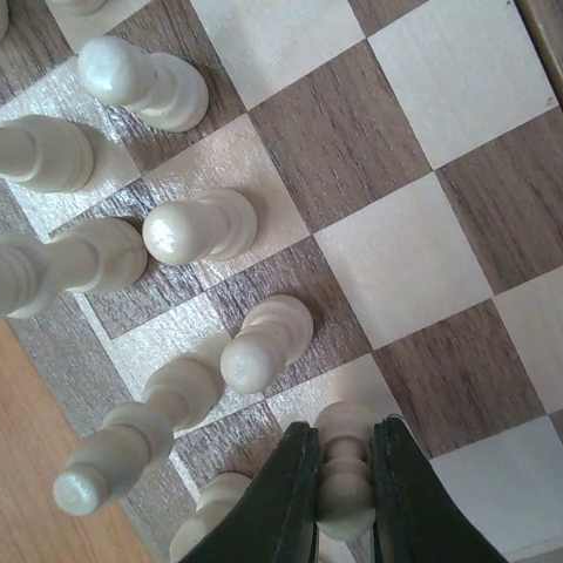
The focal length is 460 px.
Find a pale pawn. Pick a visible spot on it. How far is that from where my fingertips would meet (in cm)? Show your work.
Where the fingertips would meet: at (343, 443), depth ≈ 9.5 cm
Pale pawn: at (158, 87), depth ≈ 8.5 cm
Ahead = object depth - fingertip depth = 8.5 - 9.5 = -1.0 cm
Right of the fingertips ≈ -3.5 cm
Down from the fingertips ≈ -7.0 cm
Total distance = sqrt(ahead^2 + right^2 + down^2) = sqrt((-1.0)^2 + (-3.5)^2 + (-7.0)^2) = 7.9 cm
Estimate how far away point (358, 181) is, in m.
0.100
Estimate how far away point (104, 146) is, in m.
0.107
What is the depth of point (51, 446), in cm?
15.6
